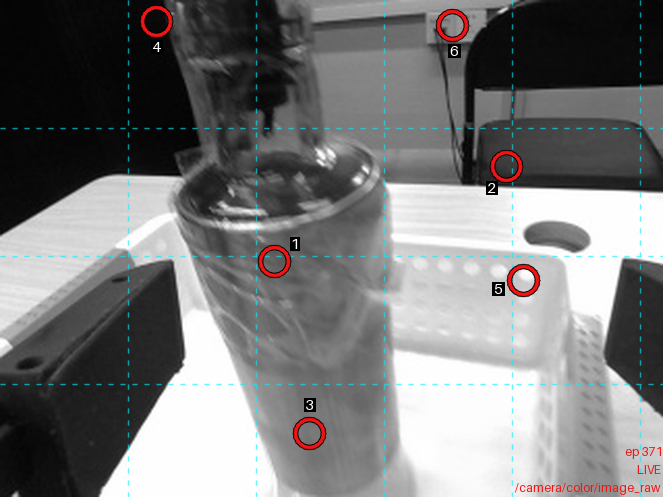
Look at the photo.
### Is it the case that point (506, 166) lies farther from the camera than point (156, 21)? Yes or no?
no

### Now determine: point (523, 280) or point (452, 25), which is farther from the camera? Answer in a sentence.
Point (452, 25) is the farther one.

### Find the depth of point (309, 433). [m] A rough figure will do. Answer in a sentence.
That's 0.14 metres.

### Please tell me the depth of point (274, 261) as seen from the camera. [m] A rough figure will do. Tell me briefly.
Around 0.11 metres.

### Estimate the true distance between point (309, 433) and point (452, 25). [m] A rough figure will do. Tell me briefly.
approx 1.43 metres

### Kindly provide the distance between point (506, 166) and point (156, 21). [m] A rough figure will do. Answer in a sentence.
I get 1.26 metres.

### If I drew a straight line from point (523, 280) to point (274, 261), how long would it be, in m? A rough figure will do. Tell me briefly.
Close to 0.17 metres.

